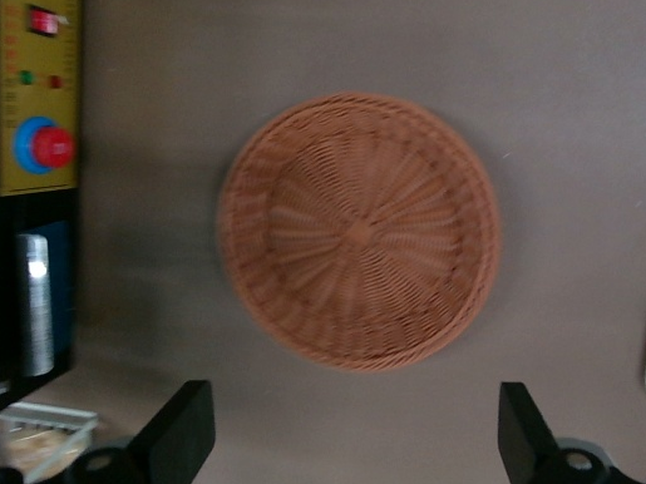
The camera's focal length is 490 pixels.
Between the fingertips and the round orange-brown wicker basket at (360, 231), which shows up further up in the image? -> The round orange-brown wicker basket at (360, 231).
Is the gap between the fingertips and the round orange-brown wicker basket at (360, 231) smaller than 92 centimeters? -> Yes.
